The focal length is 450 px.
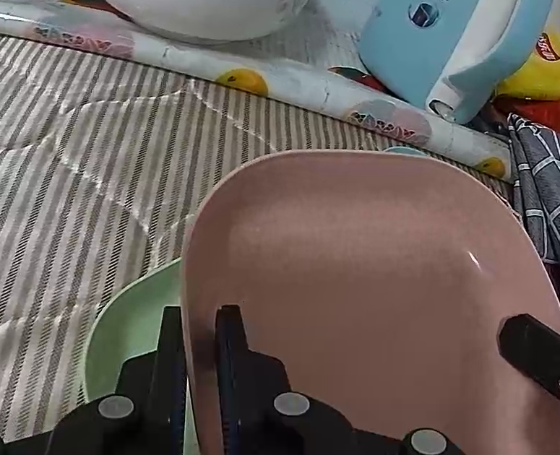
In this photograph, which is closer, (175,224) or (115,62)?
(175,224)

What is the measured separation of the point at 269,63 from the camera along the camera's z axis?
32.1cm

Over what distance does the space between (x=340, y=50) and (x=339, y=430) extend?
1.360ft

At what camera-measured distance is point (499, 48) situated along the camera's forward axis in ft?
0.94

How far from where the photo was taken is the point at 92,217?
21.9cm

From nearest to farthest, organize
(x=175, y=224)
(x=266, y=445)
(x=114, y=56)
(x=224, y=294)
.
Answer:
(x=266, y=445) < (x=224, y=294) < (x=175, y=224) < (x=114, y=56)

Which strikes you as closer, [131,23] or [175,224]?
[175,224]

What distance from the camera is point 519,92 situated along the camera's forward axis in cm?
43.6

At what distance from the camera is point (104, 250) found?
21.1 centimetres

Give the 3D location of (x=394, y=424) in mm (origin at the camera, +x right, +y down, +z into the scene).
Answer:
(42, 68, 142)

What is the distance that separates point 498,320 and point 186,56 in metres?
0.26

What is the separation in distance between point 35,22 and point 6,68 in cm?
4.2

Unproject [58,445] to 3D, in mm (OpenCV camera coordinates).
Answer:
(-36, 39, 63)

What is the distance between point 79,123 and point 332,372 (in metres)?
0.21

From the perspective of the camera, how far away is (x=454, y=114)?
1.247ft

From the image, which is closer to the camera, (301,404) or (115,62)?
(301,404)

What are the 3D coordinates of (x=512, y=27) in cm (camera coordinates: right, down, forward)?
(17.9, -14.1, 27.3)

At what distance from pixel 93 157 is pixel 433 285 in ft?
0.64

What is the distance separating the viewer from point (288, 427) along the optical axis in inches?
3.01

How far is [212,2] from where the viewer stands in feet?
0.86

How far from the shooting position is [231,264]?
0.464 ft

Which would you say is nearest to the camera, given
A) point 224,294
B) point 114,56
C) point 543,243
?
point 224,294

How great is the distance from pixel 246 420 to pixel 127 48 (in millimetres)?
275
